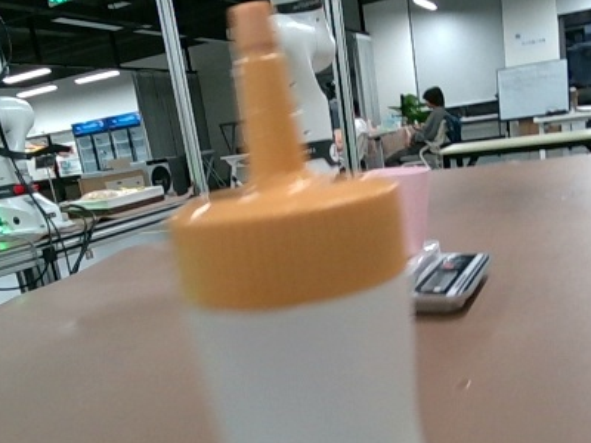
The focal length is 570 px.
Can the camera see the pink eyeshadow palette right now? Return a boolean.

false

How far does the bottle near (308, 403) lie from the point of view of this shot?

11 cm

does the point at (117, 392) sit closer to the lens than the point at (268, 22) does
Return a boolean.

false

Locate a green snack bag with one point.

green snack bag not found

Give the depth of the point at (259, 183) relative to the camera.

11 cm

